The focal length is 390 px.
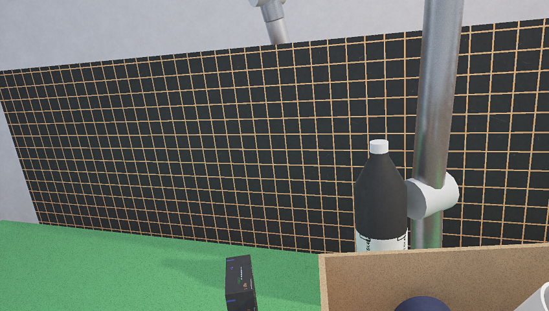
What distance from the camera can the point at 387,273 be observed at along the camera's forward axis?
50.0cm

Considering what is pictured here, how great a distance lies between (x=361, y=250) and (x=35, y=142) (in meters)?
1.16

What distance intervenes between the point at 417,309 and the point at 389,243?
0.19 metres

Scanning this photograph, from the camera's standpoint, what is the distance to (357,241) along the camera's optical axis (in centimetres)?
68.9

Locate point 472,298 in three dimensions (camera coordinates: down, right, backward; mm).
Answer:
(184, 255, -502)

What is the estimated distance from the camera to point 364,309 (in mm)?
520

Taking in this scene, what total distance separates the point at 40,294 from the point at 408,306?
31.48 inches

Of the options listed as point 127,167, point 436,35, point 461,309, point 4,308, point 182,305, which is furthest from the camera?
point 127,167

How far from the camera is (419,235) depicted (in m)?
0.71

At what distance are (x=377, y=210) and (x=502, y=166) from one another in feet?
1.22

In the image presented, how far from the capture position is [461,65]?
0.79 metres

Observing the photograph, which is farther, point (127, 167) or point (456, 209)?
point (127, 167)

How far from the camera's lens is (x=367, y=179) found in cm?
63.8

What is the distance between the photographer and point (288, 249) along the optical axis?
1.08 meters

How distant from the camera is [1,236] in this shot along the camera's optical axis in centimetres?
117.8

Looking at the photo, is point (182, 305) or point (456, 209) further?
point (456, 209)

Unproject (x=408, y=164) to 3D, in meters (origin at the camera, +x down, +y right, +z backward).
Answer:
(0.021, 0.306, -0.890)

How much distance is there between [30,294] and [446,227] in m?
0.95

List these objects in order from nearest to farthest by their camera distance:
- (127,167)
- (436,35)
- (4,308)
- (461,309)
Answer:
(461,309), (436,35), (4,308), (127,167)

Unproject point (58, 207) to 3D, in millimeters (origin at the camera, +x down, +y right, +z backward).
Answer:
(183, -757, -1368)

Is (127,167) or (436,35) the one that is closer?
(436,35)

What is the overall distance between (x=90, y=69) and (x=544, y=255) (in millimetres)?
1136

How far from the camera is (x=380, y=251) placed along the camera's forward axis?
0.50 metres
